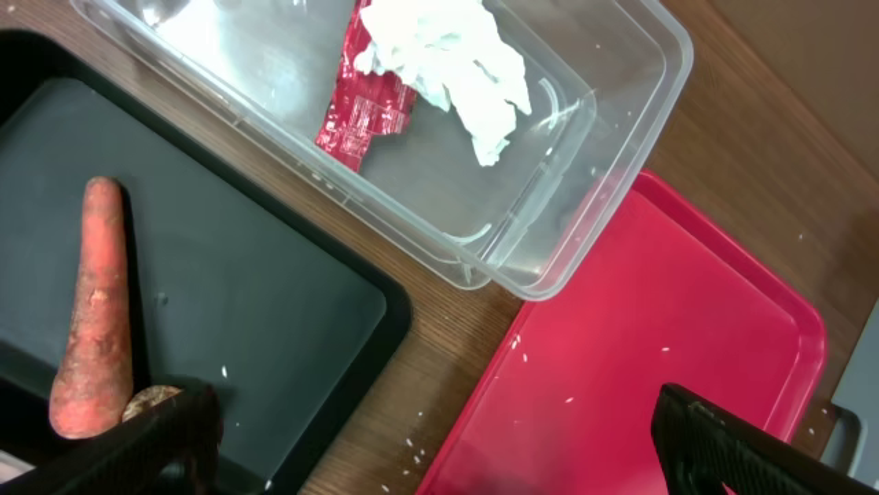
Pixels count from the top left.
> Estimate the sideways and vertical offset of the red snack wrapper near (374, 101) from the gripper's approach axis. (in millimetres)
left: 43 mm, then up: 31 mm
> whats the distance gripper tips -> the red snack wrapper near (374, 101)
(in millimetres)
approximately 236 mm
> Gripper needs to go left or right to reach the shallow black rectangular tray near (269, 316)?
left
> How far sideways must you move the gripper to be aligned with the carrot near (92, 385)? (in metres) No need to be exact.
left: 0.19 m
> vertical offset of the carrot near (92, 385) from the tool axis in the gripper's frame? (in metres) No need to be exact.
down: 0.10 m
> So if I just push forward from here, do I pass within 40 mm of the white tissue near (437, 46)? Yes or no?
no
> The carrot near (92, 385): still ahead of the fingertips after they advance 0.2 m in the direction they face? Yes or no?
no
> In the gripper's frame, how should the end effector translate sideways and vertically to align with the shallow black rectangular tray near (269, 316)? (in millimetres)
left: 113 mm, then down: 98 mm
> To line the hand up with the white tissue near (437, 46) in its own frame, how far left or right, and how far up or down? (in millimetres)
left: 2 mm, then up: 63 mm
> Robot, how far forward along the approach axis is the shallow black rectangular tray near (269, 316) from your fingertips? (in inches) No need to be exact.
approximately 7 in
